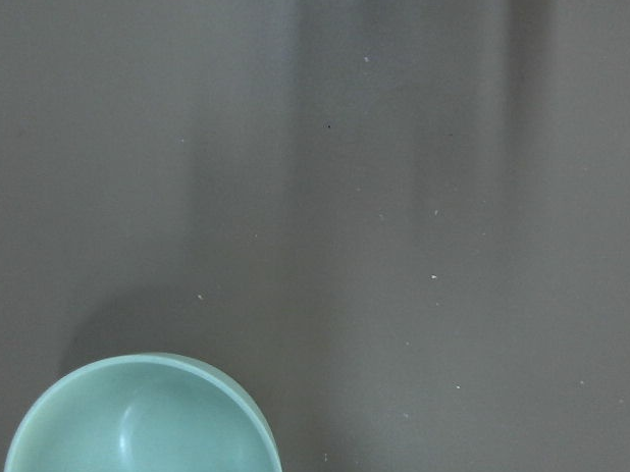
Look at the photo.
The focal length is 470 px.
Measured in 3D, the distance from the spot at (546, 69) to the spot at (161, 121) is 224 millimeters.
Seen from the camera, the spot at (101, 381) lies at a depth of 247 millimeters.
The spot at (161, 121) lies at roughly 276 millimeters from the camera.
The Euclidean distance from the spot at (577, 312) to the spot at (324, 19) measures 222 millimeters.
